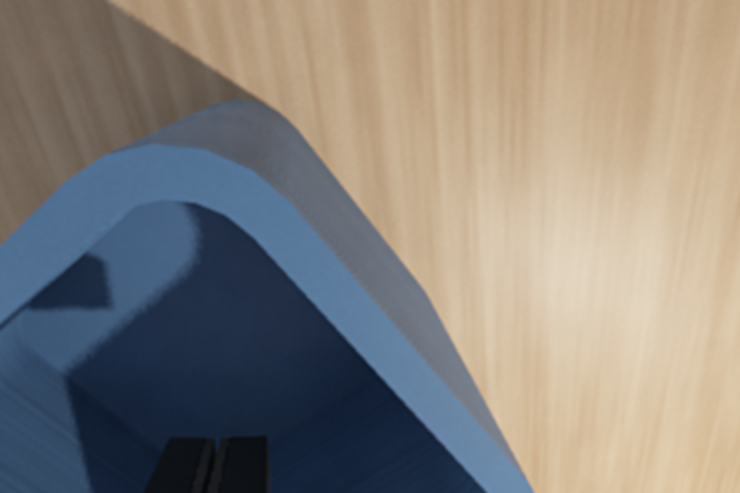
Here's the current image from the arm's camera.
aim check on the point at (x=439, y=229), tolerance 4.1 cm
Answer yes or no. No.
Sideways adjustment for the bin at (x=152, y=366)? 2.8 cm left.
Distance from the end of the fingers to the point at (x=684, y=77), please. 13.9 cm.
